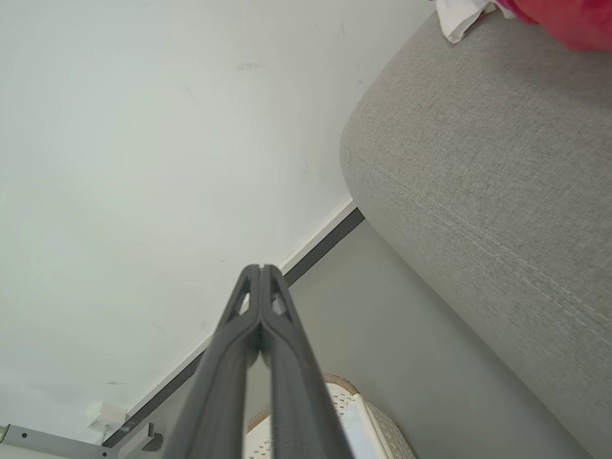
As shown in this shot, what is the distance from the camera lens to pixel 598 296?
15.5cm

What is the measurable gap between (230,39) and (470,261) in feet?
1.71

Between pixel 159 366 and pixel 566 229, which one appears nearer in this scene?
pixel 566 229

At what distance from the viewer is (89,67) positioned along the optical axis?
49.4 cm

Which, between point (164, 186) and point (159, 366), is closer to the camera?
point (164, 186)

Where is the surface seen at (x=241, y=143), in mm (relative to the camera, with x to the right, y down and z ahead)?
(-131, -173, 624)

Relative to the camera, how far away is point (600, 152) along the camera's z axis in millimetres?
167

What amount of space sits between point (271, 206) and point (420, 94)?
1.477ft

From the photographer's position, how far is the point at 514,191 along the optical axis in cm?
20.1

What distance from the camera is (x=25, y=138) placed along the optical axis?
1.668 ft

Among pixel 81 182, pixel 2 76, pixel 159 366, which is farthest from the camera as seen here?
pixel 159 366

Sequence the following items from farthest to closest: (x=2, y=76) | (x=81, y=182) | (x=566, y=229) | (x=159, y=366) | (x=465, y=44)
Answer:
(x=159, y=366)
(x=81, y=182)
(x=2, y=76)
(x=465, y=44)
(x=566, y=229)

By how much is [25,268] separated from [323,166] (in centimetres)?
71.8

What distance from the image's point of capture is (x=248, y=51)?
0.55 meters

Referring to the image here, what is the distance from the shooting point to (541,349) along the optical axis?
199 mm

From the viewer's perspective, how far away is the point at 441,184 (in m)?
0.26

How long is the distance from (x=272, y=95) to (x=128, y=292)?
0.57m

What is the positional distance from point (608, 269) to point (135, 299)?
831 millimetres

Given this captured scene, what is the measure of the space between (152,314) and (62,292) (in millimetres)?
220

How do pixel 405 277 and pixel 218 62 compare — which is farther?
pixel 405 277

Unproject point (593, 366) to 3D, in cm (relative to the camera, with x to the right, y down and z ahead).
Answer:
(14.6, 6.9, 16.3)

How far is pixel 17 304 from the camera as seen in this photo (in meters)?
0.65

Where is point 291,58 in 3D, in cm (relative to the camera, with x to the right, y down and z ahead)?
(-2.9, -30.7, 57.8)
